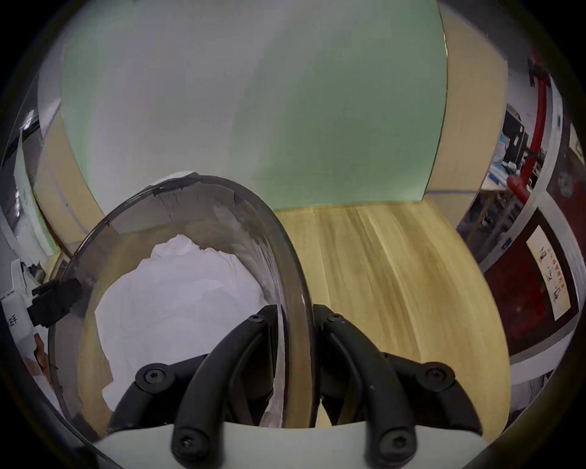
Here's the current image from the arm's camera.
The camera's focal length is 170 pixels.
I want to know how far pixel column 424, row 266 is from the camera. 0.300 m
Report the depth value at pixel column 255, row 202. 0.149 m
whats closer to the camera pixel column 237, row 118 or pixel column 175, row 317 pixel column 175, row 317
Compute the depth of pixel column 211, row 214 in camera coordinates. 0.209 m
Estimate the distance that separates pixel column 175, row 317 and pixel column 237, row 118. 0.360 m
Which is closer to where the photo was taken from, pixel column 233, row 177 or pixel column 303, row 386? pixel column 303, row 386
